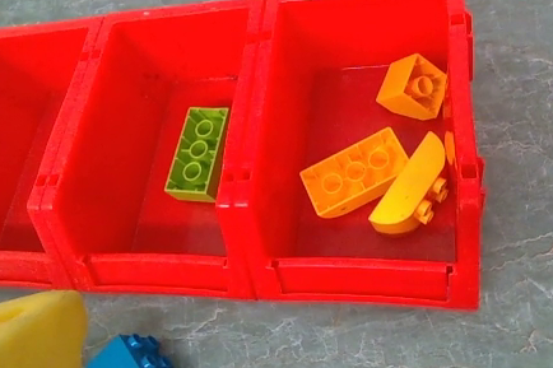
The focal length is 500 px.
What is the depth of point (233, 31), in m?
0.34
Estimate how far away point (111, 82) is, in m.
0.33
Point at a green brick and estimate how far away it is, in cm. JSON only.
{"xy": [198, 154], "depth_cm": 34.8}
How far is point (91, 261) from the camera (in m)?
0.30
